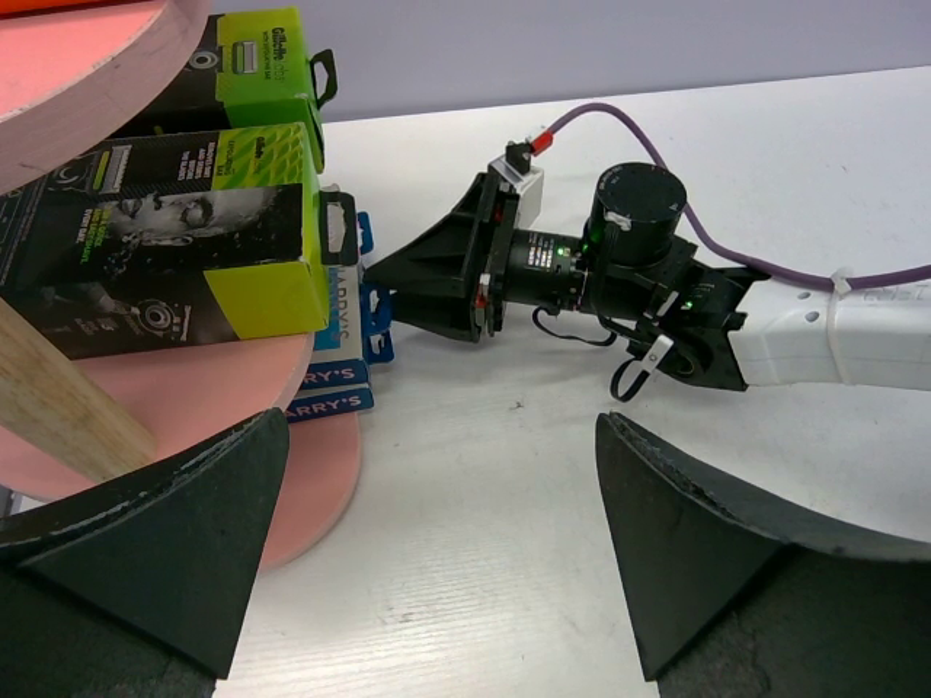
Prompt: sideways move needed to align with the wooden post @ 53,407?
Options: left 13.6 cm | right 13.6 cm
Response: left 13.6 cm

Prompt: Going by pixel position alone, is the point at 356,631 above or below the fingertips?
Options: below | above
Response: below

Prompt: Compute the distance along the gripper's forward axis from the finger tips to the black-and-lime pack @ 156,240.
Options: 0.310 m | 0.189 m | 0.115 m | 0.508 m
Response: 0.115 m

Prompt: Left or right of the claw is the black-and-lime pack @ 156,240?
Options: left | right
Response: left

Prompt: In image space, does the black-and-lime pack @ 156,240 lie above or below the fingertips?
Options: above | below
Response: above

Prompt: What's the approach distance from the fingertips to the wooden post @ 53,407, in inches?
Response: 1.0 in

